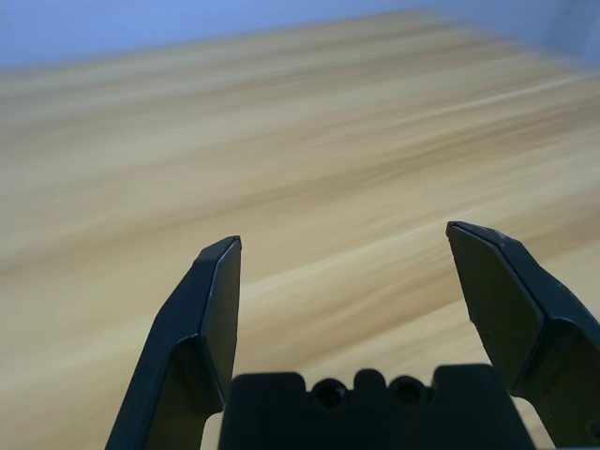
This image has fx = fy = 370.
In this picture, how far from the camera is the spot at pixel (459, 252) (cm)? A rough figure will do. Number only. 12
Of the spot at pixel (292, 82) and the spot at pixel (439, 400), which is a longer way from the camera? spot at pixel (292, 82)
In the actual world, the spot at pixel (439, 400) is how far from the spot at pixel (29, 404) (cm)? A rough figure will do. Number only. 29
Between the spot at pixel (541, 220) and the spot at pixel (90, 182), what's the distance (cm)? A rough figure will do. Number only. 49
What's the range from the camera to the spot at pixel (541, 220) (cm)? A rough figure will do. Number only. 39
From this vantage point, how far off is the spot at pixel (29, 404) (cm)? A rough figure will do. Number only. 25
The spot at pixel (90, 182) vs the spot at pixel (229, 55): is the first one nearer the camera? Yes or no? yes
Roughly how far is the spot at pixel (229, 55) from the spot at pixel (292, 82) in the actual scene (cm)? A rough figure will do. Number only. 16
